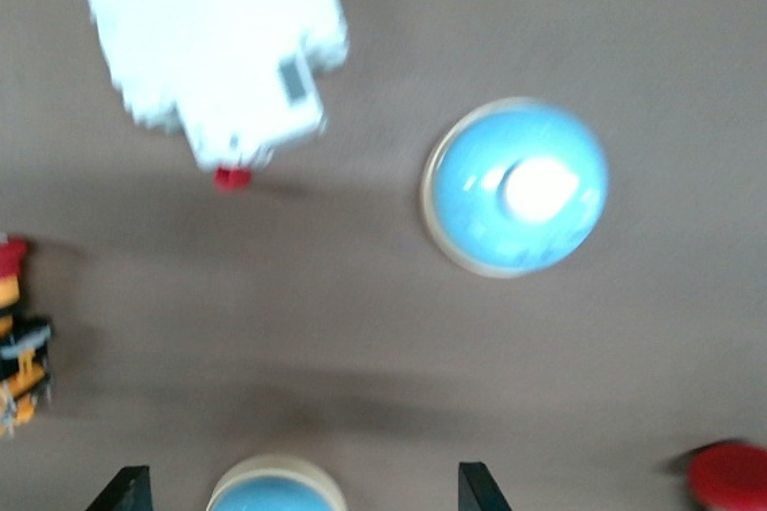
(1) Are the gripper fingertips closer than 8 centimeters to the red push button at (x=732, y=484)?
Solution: no
